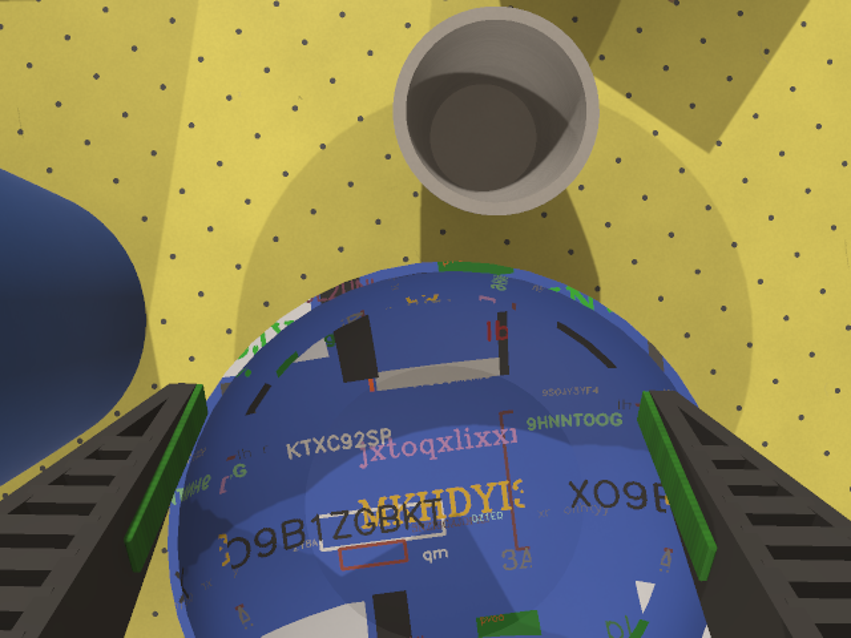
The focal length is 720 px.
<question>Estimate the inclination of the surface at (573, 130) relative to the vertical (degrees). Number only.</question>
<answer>10</answer>
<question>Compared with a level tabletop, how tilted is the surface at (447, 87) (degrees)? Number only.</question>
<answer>73</answer>
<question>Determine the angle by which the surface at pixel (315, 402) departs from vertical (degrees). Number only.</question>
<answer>58</answer>
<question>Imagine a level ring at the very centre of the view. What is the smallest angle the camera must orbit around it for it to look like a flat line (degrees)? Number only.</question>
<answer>87</answer>
